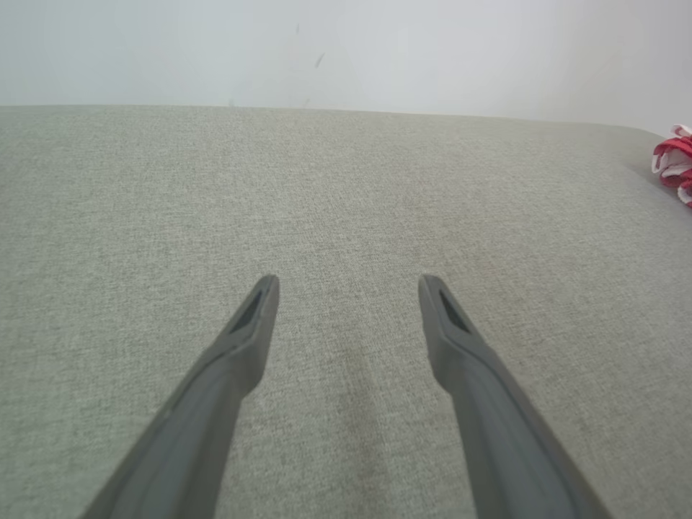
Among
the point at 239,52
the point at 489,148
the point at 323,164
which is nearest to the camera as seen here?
the point at 323,164

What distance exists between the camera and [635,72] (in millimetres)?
654

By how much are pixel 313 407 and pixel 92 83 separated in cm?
48.3

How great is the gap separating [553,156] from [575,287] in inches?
7.61

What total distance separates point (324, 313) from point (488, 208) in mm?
147

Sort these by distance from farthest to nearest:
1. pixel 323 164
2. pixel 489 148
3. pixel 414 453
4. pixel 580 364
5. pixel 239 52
1. pixel 239 52
2. pixel 489 148
3. pixel 323 164
4. pixel 580 364
5. pixel 414 453

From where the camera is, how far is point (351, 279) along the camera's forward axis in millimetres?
173

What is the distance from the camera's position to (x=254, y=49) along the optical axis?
0.436m

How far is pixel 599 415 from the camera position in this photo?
0.503ft

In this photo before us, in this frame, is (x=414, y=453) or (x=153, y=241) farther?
(x=153, y=241)

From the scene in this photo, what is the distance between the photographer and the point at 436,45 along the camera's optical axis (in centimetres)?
50.4

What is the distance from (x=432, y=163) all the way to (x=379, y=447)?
210mm

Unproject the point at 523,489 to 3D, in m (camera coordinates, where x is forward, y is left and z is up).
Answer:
(0.054, -0.027, -0.035)

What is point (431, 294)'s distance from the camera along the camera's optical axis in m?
0.093

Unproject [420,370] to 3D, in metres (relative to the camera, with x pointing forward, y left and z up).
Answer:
(0.149, -0.031, -0.046)

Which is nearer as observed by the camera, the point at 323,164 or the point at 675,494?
the point at 675,494

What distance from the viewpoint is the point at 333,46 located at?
46.3 centimetres

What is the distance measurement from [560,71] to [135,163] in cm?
69.1

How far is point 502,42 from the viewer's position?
53.1 cm

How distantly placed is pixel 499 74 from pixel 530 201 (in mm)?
424

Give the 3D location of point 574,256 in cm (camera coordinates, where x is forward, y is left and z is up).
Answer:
(22.1, -14.4, 0.2)

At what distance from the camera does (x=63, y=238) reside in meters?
0.163

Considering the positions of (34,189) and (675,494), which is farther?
(34,189)
